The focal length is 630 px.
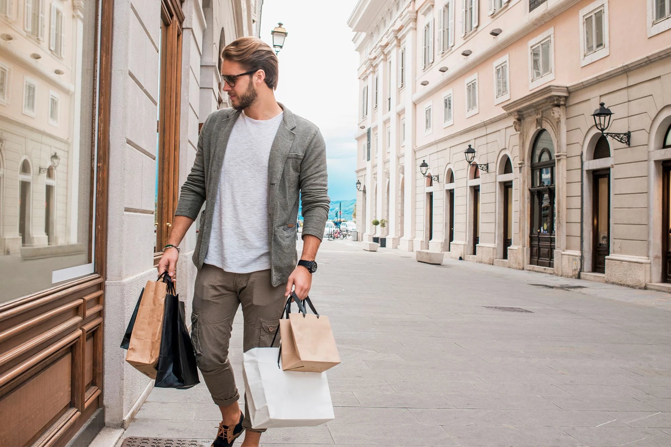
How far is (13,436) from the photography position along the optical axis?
245cm

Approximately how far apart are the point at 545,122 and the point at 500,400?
15.5 meters

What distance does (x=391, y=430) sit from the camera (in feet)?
12.7

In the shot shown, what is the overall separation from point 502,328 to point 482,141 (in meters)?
16.7

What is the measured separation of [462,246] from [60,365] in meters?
23.6

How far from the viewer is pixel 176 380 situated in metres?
2.75

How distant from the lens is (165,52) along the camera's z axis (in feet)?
18.9

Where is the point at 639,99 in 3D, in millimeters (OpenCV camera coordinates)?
(7001, -2862, 14516)

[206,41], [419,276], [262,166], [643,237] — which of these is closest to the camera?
[262,166]

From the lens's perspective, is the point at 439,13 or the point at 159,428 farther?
the point at 439,13

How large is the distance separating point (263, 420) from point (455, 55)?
2651cm

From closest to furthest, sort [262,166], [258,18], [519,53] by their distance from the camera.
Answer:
[262,166], [519,53], [258,18]

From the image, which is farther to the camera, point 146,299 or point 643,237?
point 643,237

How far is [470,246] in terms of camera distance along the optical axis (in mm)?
25188

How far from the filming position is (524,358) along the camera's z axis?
6277 millimetres

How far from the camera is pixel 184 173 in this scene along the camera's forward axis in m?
6.43

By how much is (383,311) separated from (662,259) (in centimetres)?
775

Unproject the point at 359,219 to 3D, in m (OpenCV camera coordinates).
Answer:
(1.89, -0.29, 49.72)

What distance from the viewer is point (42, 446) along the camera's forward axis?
2686 millimetres

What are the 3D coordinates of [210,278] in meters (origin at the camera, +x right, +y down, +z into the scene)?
(-0.58, 0.26, 2.91)

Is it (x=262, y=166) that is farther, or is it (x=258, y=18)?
(x=258, y=18)

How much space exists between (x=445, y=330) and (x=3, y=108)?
647cm

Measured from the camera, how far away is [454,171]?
27.1 m
